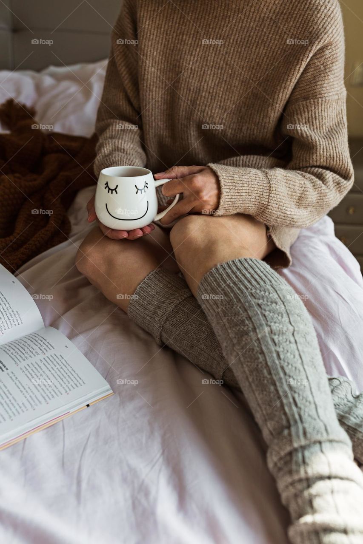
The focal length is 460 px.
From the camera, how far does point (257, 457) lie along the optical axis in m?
0.58

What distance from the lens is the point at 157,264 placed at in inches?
33.3

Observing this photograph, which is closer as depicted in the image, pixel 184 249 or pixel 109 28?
pixel 184 249

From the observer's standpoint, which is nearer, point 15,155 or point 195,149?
point 195,149

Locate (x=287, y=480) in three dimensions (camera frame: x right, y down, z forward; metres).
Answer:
(0.12, 0.23, 0.50)

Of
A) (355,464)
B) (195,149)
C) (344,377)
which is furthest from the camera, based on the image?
(195,149)

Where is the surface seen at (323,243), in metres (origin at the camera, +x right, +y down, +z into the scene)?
(0.33, -0.07, 1.06)

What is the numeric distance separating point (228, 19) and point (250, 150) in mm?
261

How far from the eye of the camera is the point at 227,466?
0.56 metres

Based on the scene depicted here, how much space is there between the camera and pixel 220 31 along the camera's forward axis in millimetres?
928

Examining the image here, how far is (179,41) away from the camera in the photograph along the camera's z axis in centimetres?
95

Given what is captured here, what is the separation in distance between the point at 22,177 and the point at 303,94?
718 millimetres

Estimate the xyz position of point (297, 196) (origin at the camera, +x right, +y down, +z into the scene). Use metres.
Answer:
(0.21, -0.14, 0.84)

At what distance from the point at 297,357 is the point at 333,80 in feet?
1.89

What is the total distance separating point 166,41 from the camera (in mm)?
961

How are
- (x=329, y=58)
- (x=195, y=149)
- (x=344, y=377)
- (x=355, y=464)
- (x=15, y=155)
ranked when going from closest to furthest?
(x=355, y=464)
(x=344, y=377)
(x=329, y=58)
(x=195, y=149)
(x=15, y=155)

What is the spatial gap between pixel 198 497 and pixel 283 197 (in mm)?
513

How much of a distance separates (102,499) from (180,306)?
0.32 meters

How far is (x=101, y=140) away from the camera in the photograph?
3.34 feet

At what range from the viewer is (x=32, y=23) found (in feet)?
5.80

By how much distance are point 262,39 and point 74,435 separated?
0.80 metres

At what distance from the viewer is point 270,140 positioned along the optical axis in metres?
0.98

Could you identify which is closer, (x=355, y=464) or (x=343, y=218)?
(x=355, y=464)
